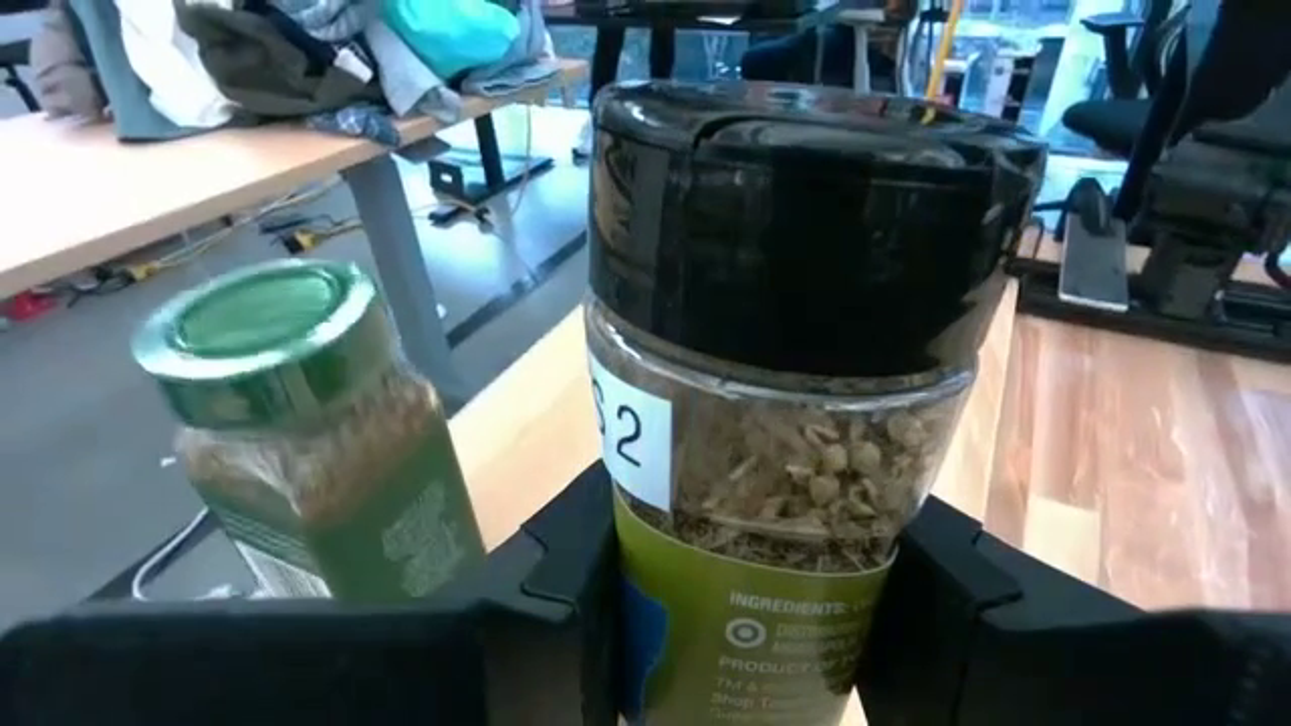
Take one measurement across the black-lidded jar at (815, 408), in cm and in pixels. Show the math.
Actual span ≈ 3.8 cm
Opposite edges: (596, 399), (957, 414)
Span in pixels = √((957 - 596)² + (414 - 399)²) = 361 px
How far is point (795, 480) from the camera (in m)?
0.064
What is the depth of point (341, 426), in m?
0.129
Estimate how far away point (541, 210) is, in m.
2.931
